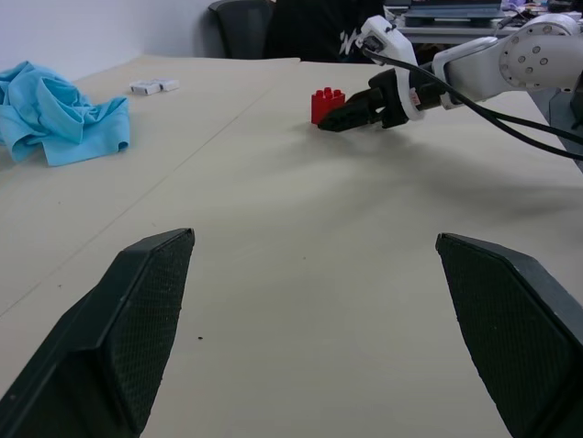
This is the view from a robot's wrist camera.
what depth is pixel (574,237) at 286 mm
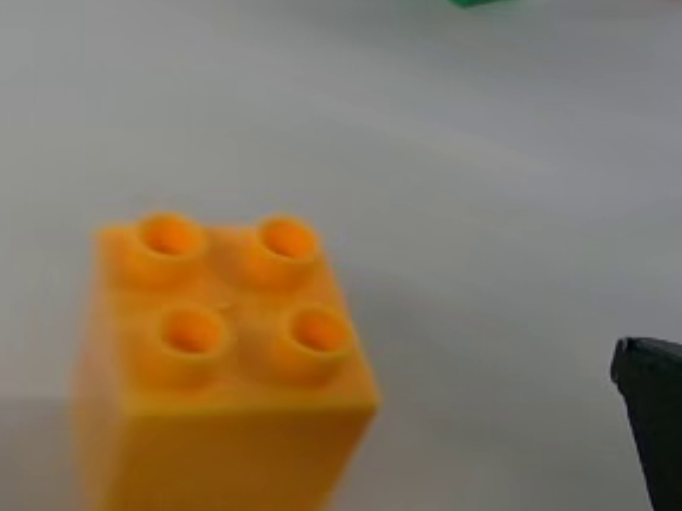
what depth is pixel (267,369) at 118 mm
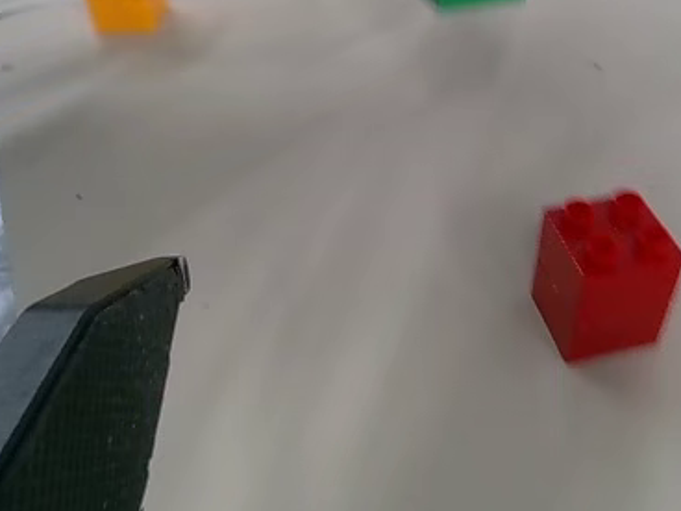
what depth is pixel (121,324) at 83 mm
